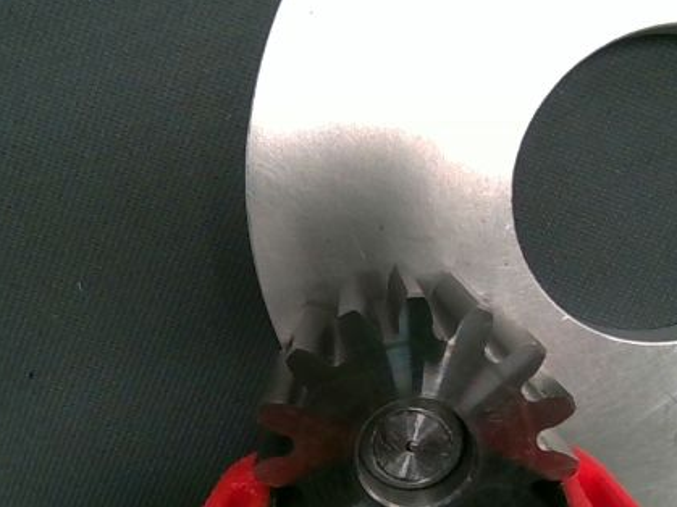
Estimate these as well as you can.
Looking at the disc at (x=412, y=125) and the planetary gear at (x=412, y=399), what sits nearer the lens is the planetary gear.
The surface at (x=86, y=441) lies at roughly 11.9cm from the camera.
Comparing how far the surface at (x=217, y=494) and the surface at (x=609, y=146) are from the camera, the nearer is the surface at (x=217, y=494).
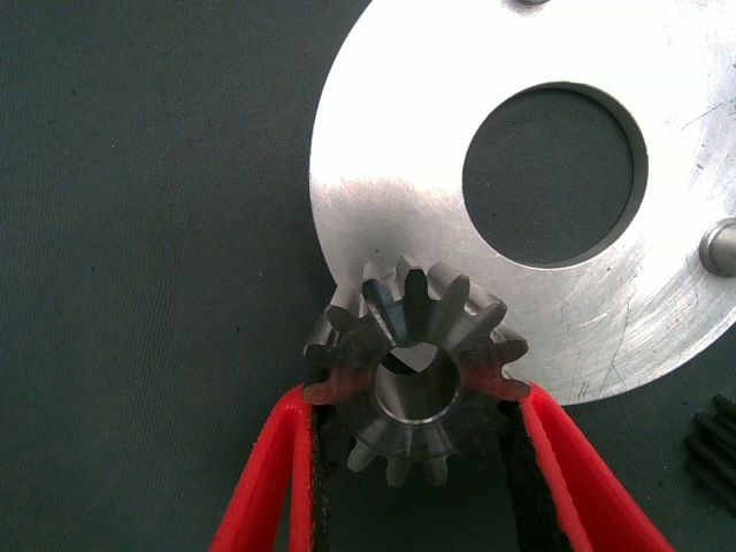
Looking at the surface at (x=369, y=501) and the surface at (x=704, y=324), what sits nearer the lens is the surface at (x=704, y=324).
The surface at (x=547, y=193) lies at roughly 13.3cm from the camera.
Comparing how far the surface at (x=622, y=505) and the silver carrier disc at (x=391, y=151) are from the camera, the nearer is the surface at (x=622, y=505).
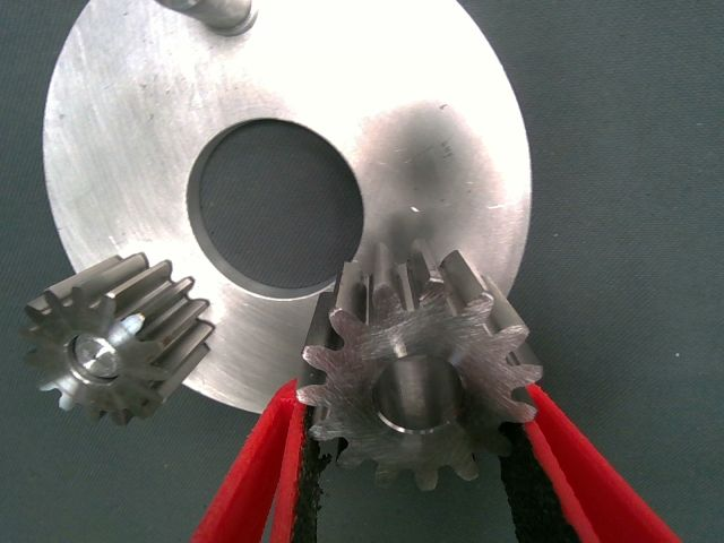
Looking at the surface at (x=7, y=281) and the steel gear at (x=415, y=361), what sits nearer the lens is the steel gear at (x=415, y=361).
The surface at (x=42, y=135) lies at roughly 12.6cm from the camera.
Comparing how far the surface at (x=292, y=272) and the surface at (x=285, y=405) are from the camera, the nearer is the surface at (x=285, y=405).
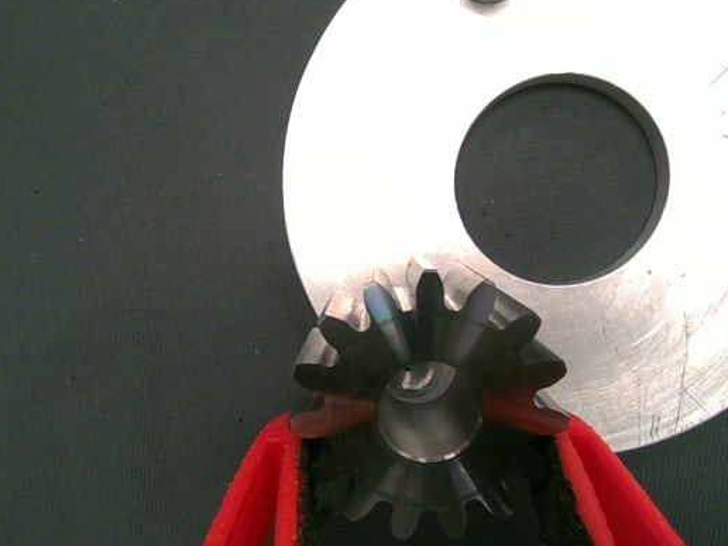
The disc at (x=342, y=217) lies at roughly 14.2cm from the camera.
